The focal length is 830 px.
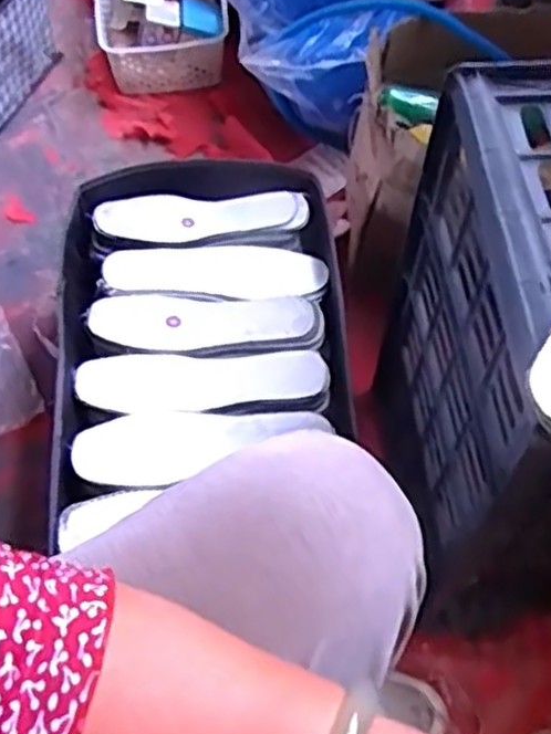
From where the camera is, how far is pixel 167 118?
1196 millimetres

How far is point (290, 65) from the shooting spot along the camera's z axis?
1.015 metres

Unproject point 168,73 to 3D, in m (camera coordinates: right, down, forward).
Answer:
(-0.160, -0.441, 1.204)

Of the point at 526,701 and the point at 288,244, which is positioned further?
the point at 288,244

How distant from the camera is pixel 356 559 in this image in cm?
38.9

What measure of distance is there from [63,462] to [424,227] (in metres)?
0.369

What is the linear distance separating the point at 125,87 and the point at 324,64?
36.0cm

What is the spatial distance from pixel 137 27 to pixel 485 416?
928 millimetres

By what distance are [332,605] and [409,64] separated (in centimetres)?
71.7

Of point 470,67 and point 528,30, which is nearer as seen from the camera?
point 470,67

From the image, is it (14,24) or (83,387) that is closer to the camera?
(83,387)

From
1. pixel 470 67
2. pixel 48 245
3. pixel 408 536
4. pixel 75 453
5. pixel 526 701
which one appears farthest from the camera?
pixel 48 245

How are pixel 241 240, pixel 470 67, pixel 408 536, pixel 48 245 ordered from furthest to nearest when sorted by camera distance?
pixel 48 245
pixel 241 240
pixel 470 67
pixel 408 536

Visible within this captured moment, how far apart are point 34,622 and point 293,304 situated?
0.540m

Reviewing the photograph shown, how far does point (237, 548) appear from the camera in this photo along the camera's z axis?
384 millimetres

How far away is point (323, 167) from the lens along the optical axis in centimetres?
115.9

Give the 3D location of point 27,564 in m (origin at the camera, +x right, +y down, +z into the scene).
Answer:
(-0.106, 0.083, 0.360)

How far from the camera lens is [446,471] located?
704mm

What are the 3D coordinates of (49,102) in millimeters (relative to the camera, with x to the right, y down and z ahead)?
(-348, -408, 1235)

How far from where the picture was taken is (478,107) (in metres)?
0.546

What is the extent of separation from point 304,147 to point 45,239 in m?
0.395

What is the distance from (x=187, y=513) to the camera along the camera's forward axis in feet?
1.332

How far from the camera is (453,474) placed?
69.3 cm
